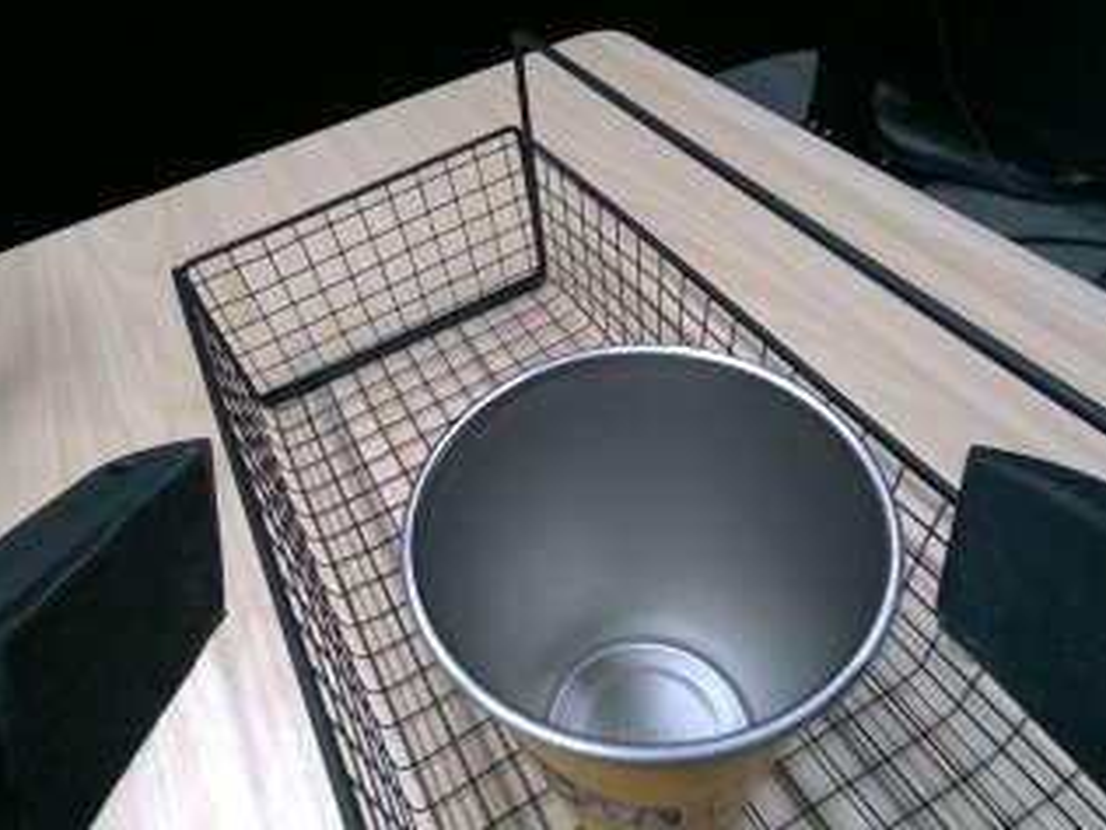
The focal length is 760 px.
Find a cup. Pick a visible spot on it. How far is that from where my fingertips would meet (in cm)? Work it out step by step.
Where the fingertips would meet: at (562, 468), depth ~ 11.2 cm
Cup: at (649, 534), depth ~ 20.3 cm
Ahead = object depth - fingertip depth = 20.3 - 11.2 = 9.1 cm
Right of the fingertips ~ 3.1 cm
Down from the fingertips ~ 2.4 cm
Straight-line distance = sqrt(ahead**2 + right**2 + down**2) = sqrt(9.1**2 + 3.1**2 + 2.4**2) = 9.9 cm
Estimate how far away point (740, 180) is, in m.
0.192
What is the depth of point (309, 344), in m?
0.358
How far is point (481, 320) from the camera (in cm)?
35.1
